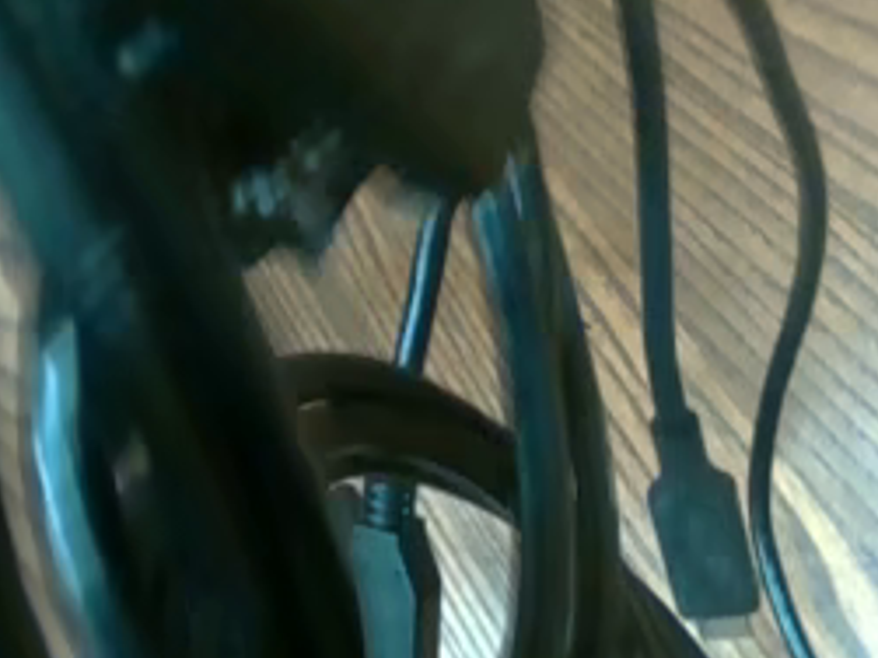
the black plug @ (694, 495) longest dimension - 2.2 inches
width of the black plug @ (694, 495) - 0.9 inches
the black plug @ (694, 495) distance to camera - 11.7 inches
